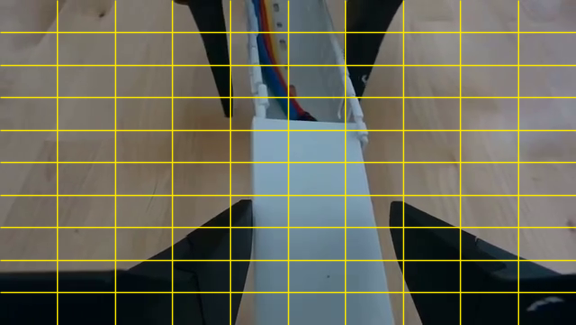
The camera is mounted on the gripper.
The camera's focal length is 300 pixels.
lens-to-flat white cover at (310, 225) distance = 10.4 cm
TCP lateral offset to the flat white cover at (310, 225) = 0.4 cm to the left
